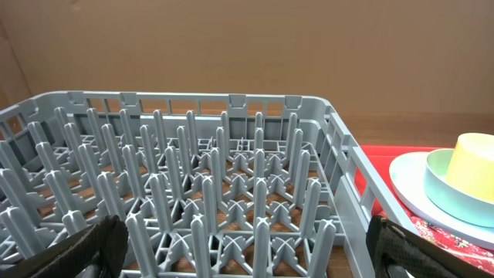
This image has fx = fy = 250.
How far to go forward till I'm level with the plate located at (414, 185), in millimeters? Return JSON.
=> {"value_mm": 214}
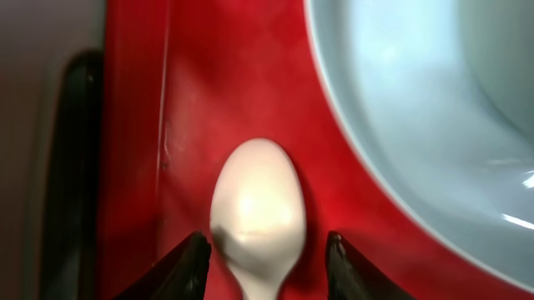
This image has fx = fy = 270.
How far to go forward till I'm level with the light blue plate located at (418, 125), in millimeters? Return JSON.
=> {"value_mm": 11}
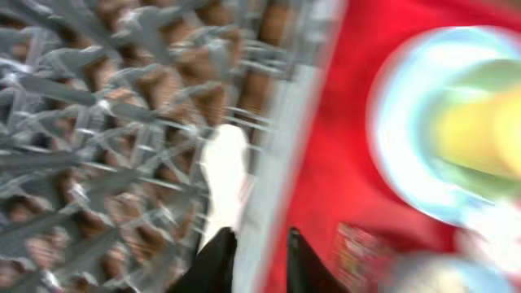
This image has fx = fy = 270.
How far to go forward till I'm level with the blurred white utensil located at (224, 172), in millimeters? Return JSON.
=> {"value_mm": 113}
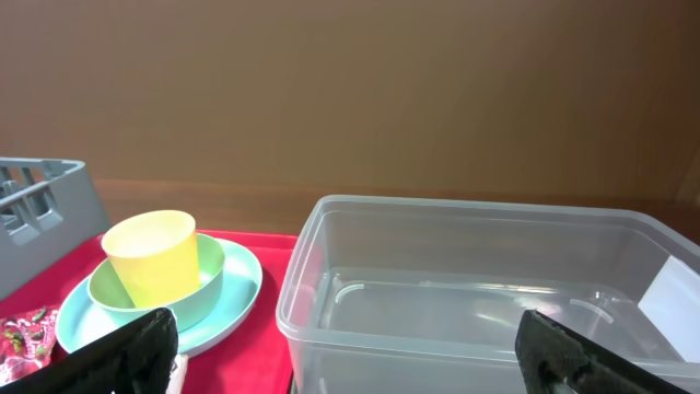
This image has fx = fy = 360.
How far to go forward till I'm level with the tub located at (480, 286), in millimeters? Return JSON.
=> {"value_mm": 236}
